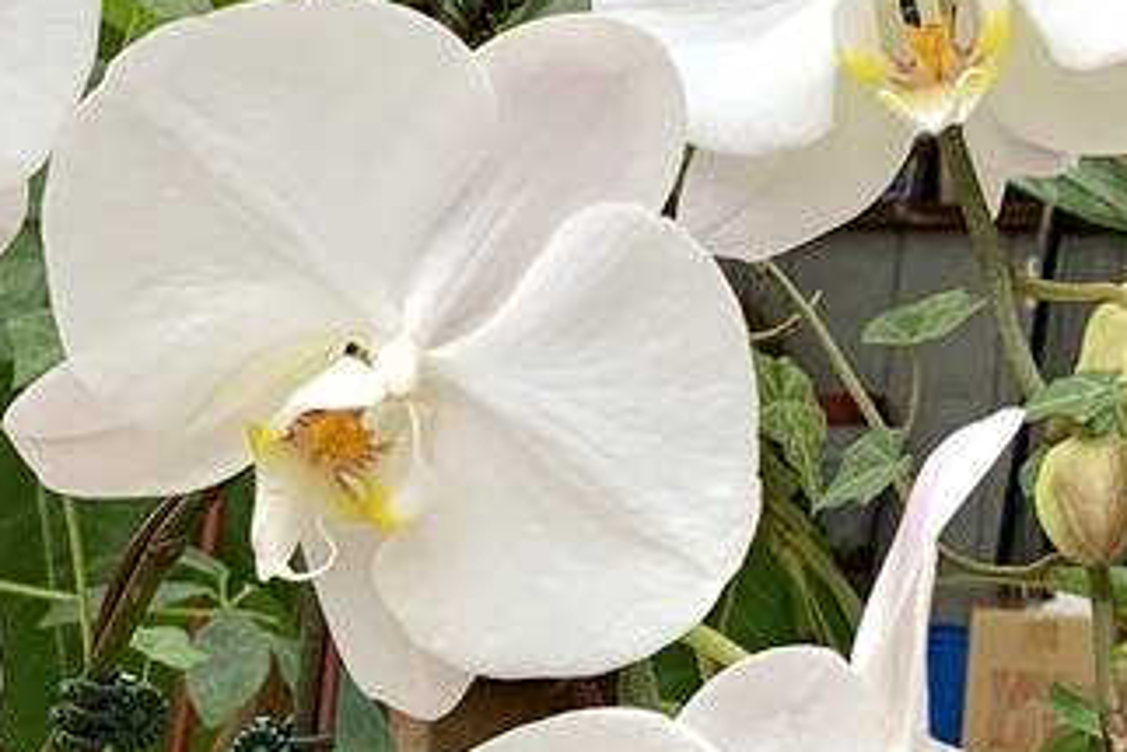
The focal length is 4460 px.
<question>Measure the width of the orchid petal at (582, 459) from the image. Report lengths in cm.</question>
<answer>Somewhere near 6.2 centimetres.</answer>
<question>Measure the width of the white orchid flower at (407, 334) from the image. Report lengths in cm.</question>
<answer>Somewhere near 10.4 centimetres.</answer>
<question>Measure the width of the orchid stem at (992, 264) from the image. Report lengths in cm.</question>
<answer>Somewhere near 0.5 centimetres.</answer>
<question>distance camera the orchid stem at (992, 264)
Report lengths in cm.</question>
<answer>The camera is 63.7 centimetres from the orchid stem at (992, 264).</answer>
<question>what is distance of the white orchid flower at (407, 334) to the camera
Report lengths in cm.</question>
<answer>I'd estimate 58.7 centimetres.</answer>
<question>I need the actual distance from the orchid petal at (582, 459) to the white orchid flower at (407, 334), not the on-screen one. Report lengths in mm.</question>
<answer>I'd say 28 millimetres.</answer>
